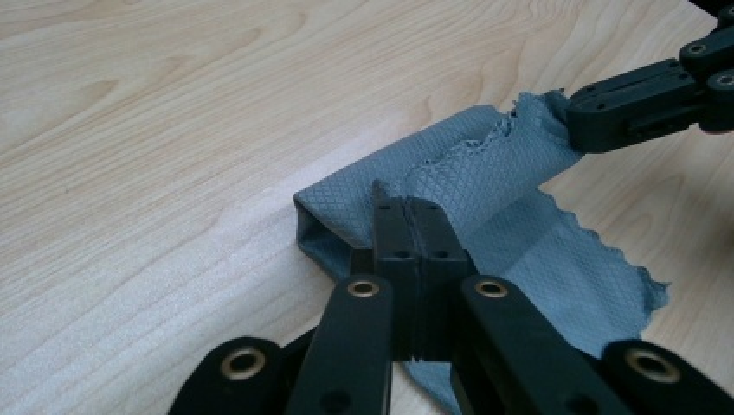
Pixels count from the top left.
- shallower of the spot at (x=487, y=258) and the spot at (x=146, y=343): spot at (x=146, y=343)
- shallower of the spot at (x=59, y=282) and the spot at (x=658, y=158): spot at (x=59, y=282)
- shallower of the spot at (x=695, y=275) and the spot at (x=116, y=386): spot at (x=116, y=386)
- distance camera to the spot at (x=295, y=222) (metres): 0.17
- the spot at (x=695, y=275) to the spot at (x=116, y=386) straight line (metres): 0.26
